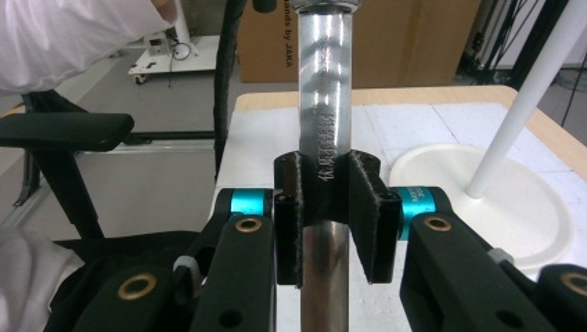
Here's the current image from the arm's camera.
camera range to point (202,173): 140 centimeters
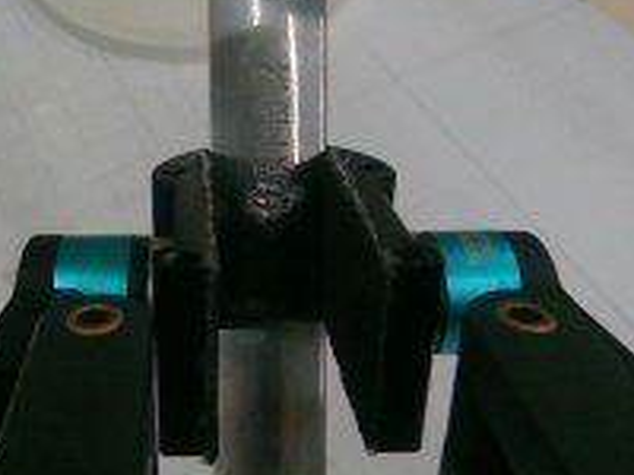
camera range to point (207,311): 8 centimeters
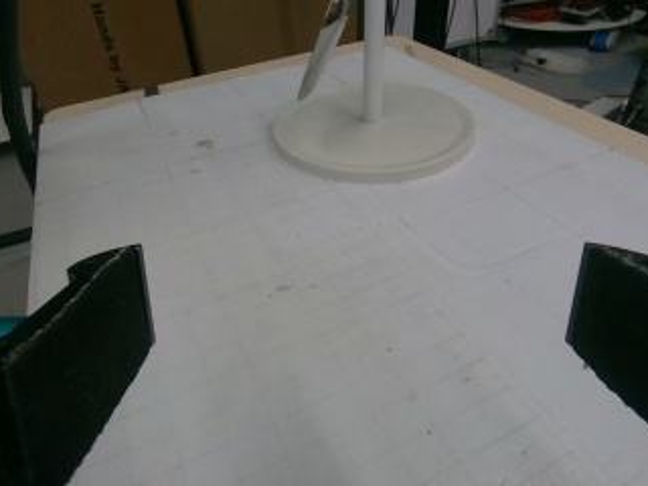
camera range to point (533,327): 26 centimeters
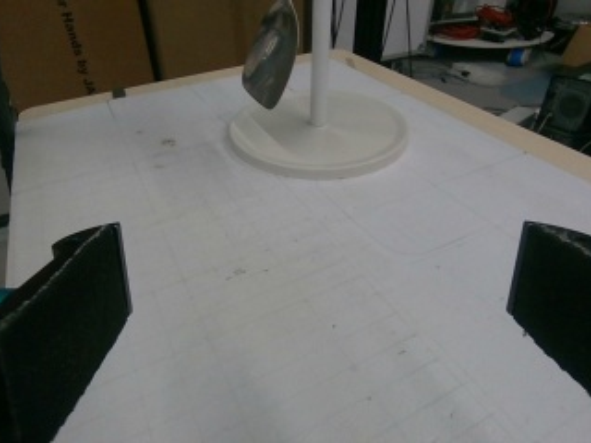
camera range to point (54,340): 6 centimeters
